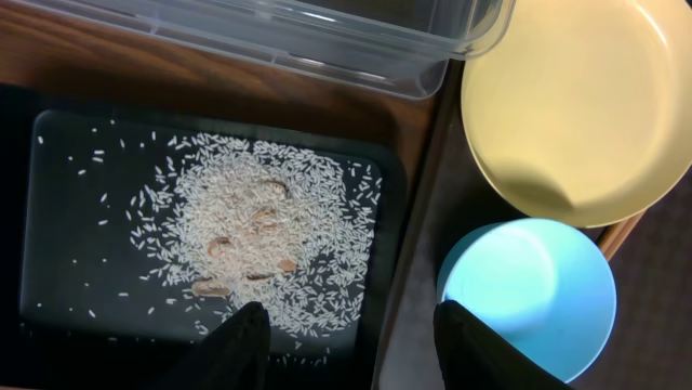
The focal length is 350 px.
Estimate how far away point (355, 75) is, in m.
0.252
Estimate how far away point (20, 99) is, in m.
0.227
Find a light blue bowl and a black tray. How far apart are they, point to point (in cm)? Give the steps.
Light blue bowl: pixel (524, 272), depth ≈ 27.2 cm
Black tray: pixel (63, 359), depth ≈ 25.3 cm
Difference in the image plane ≈ 35.0 cm
Depth difference = 27.2 − 25.3 = 1.9 cm
Distance = √(difference in the image plane² + depth difference²) = √(35.0² + 1.9²) = 35.1 cm
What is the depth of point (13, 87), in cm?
22.2
